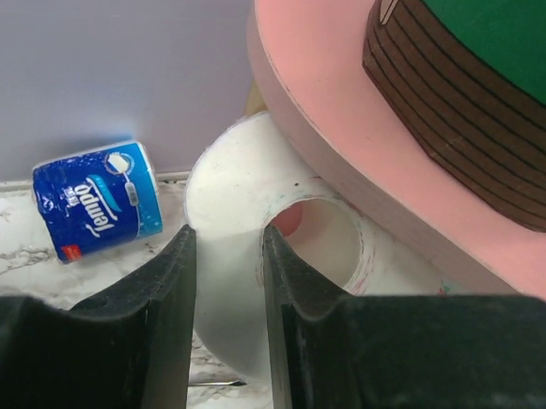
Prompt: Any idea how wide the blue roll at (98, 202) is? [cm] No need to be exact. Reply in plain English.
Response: The width across the blue roll at (98, 202) works out to 11 centimeters.

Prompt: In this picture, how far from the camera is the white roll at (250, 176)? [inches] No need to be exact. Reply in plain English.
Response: From where the picture was taken, the white roll at (250, 176) is about 6 inches away.

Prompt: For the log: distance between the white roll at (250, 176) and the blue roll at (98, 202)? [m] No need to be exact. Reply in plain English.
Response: The vector from the white roll at (250, 176) to the blue roll at (98, 202) has a length of 0.26 meters.

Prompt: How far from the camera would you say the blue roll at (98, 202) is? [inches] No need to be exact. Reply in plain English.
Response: Looking through the camera, the blue roll at (98, 202) is about 14 inches away.

